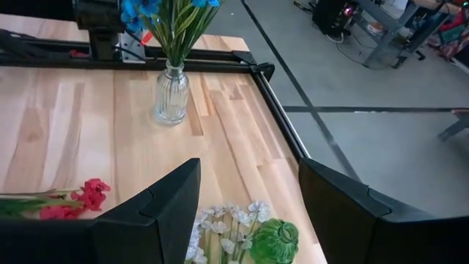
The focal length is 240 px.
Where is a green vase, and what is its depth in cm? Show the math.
Pixel: (275, 242)
Endpoints: (251, 241), (298, 241)
Size in pixels = 298 − 251 = 47 px
True size ≈ 6.7 cm
Distance = focal length × true size / size in pixels = 240 × 6.7 / 47 = 34.2 cm
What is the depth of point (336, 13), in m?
2.96
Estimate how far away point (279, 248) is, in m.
0.32
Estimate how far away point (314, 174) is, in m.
0.09
